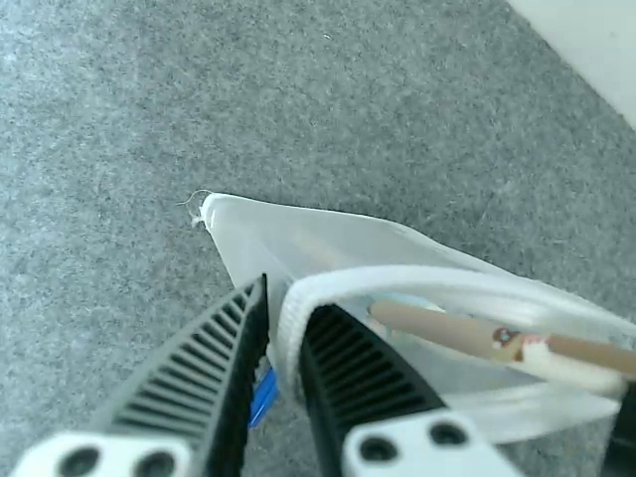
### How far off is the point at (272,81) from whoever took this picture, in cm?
The depth is 30.5 centimetres.

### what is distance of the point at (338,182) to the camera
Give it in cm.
Maybe 30.6 centimetres.

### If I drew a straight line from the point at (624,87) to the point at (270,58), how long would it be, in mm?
That's roughly 291 millimetres.

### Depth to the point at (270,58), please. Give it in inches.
The camera is 12.1 inches from the point at (270,58).

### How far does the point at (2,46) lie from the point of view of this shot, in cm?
Estimated at 26.7 centimetres.

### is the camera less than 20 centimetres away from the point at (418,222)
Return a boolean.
False

